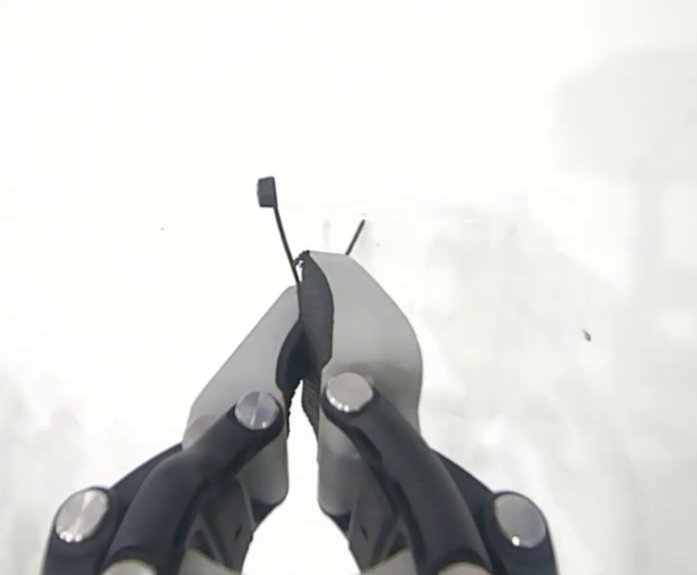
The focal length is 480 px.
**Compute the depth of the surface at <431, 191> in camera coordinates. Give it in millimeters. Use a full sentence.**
The surface at <431, 191> appears at a camera distance of 200 millimeters.

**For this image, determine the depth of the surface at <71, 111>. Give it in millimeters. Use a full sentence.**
The picture puts the surface at <71, 111> at a depth of 315 millimeters.

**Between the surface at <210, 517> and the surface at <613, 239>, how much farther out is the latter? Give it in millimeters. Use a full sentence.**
The range offset of the surface at <613, 239> beyond the surface at <210, 517> is 98 millimeters.

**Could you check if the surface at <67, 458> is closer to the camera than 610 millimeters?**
yes

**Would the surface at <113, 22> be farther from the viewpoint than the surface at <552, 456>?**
yes

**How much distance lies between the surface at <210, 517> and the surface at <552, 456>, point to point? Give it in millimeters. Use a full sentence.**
Measured in 3D, the distance from the surface at <210, 517> to the surface at <552, 456> is 158 millimeters.

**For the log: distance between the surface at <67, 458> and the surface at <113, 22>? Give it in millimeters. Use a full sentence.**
The Euclidean distance from the surface at <67, 458> to the surface at <113, 22> measures 345 millimeters.

